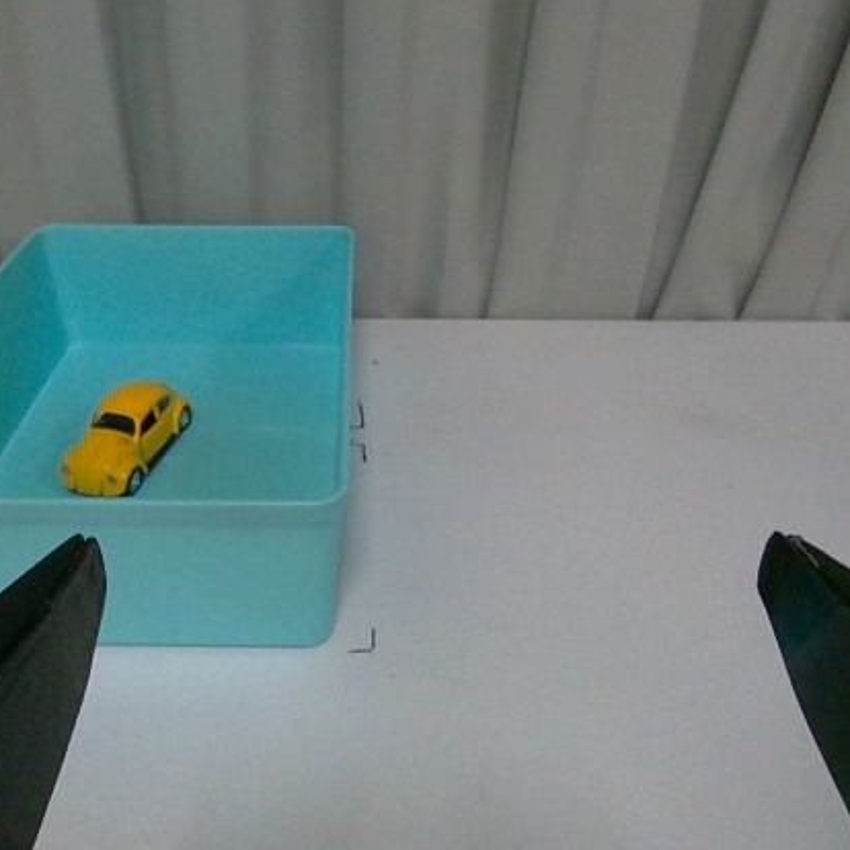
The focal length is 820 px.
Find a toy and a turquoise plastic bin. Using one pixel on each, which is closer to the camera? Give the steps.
Toy: pixel (138, 417), depth ~ 48.8 cm
Turquoise plastic bin: pixel (25, 376), depth ~ 57.0 cm
Depths: 48.8 < 57.0
Closer: toy
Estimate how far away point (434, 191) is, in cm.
60.3
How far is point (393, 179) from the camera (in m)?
0.598
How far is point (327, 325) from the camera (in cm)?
62.5
